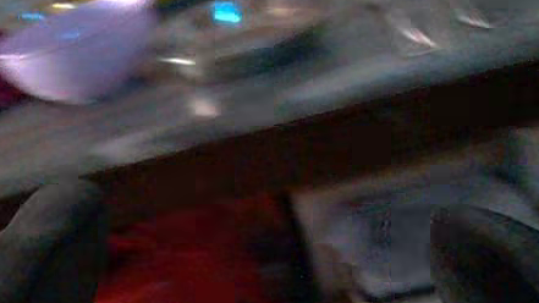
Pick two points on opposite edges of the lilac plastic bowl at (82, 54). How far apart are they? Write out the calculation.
Actual size: about 13.1 cm
Opposite edges: (12, 83), (155, 25)
Size in the image = sqrt((155 - 12)^2 + (83 - 25)^2) = 154 px
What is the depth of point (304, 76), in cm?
34.9
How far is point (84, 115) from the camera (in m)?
0.407
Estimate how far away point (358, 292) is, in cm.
83.4
